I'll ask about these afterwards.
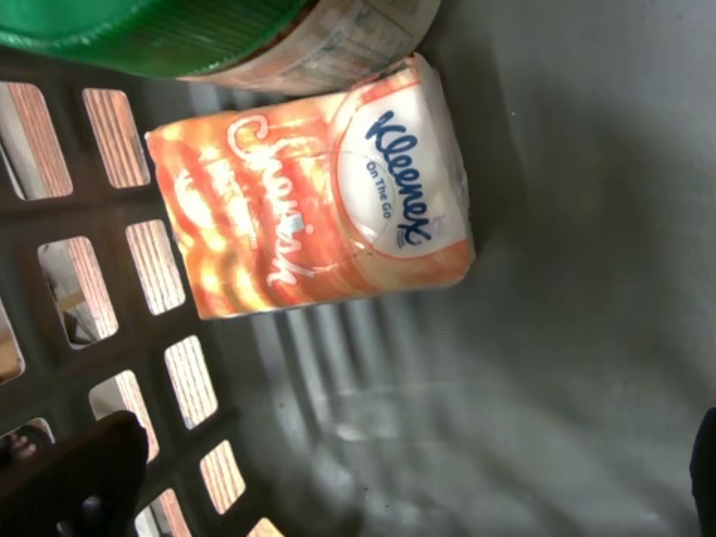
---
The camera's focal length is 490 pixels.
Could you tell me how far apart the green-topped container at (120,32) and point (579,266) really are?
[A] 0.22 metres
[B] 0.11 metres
[B]

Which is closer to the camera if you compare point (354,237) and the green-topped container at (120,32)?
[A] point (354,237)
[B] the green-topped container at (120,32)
[B]

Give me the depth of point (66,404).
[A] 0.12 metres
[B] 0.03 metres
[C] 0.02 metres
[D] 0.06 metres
[A]

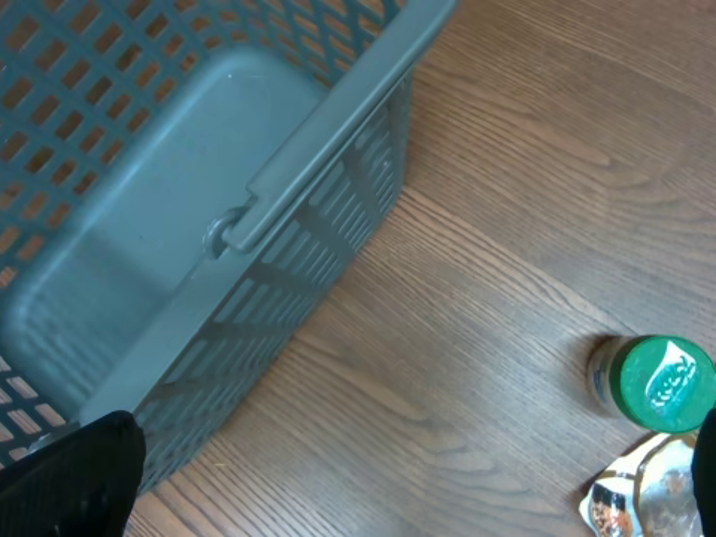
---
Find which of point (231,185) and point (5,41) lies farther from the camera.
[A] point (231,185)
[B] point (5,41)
[A]

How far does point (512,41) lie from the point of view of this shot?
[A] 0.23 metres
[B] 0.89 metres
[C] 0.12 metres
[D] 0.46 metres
[D]

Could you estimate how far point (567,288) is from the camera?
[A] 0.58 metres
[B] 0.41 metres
[B]

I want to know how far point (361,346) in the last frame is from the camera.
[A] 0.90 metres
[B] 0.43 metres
[B]

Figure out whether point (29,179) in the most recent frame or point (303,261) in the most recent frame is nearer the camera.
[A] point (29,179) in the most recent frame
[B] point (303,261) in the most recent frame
[B]

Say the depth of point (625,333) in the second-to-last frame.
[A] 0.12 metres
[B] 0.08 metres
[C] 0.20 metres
[A]

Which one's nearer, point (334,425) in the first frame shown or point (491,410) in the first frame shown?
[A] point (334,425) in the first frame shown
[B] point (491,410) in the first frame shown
[B]

